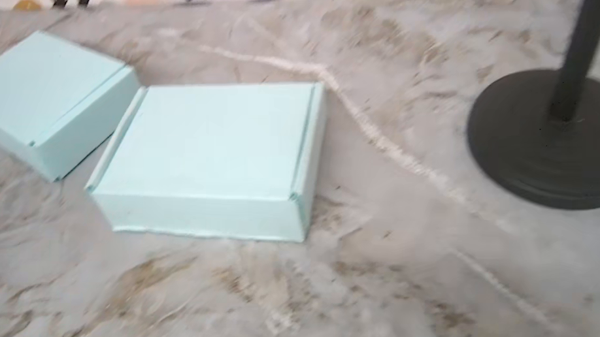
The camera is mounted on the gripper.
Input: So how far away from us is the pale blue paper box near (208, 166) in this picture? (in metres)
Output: 0.300 m
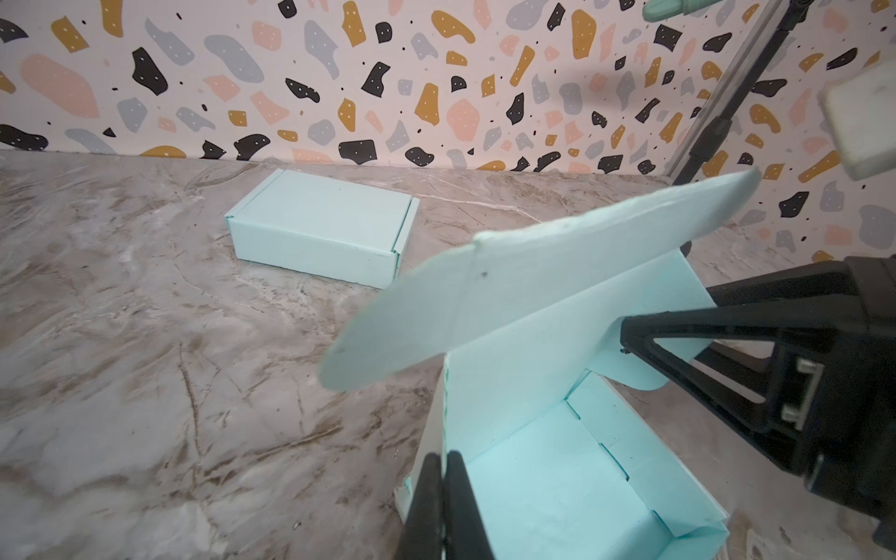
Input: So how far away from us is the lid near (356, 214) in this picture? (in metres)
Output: 0.308 m
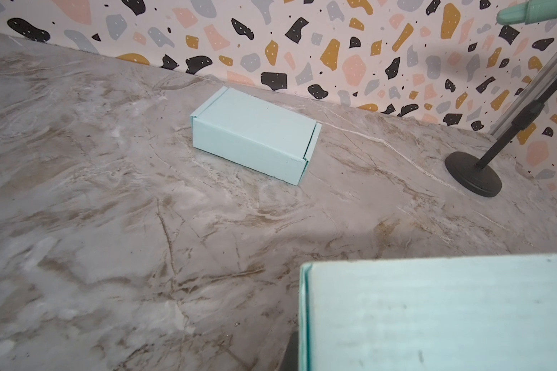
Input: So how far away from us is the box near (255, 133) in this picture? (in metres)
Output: 0.312 m
